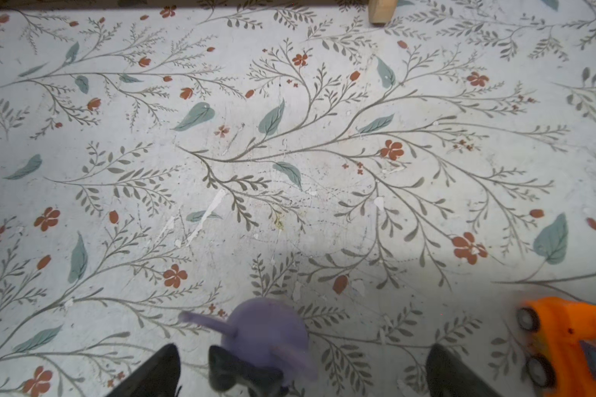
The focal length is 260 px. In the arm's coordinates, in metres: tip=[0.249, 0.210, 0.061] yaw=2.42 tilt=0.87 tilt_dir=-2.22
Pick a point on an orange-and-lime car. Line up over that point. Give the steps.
Orange-and-lime car: at (589, 372)
Where the gripper would land: (301, 357)
Gap right in the image ~ 0.121 m
Gap up in the image ~ -0.008 m
Image right, in the arm's axes = (cos(yaw), sin(yaw)) = (cos(2.42), sin(2.42)) = (-0.751, 0.661)
Image up, in the arm's axes = (-sin(yaw), cos(yaw)) = (-0.661, -0.751)
Move = gap right * image right + gap up * image up = 0.121 * (-0.751, 0.661) + (-0.008) * (-0.661, -0.751) = (-0.086, 0.086) m
Goal = tip + move = (0.249, 0.210) + (-0.086, 0.086) = (0.163, 0.296) m
Distance to move = sqrt((-0.086)**2 + 0.086**2) = 0.122 m
Already lined up (within 0.02 m)? 0.122 >= 0.02, so no
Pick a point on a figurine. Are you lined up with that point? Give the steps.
Figurine: at (259, 358)
Where the gripper would land: (301, 357)
Gap right in the image ~ -0.016 m
Gap up in the image ~ 0.000 m
Image right, in the arm's axes = (cos(yaw), sin(yaw)) = (cos(2.42), sin(2.42)) = (-0.751, 0.661)
Image up, in the arm's axes = (-sin(yaw), cos(yaw)) = (-0.661, -0.751)
Move = gap right * image right + gap up * image up = -0.016 * (-0.751, 0.661) + 0.000 * (-0.661, -0.751) = (0.012, -0.011) m
Goal = tip + move = (0.249, 0.210) + (0.012, -0.011) = (0.261, 0.199) m
Distance to move = sqrt(0.012**2 + (-0.011)**2) = 0.016 m
Lined up (within 0.02 m)? 0.016 < 0.02, so yes
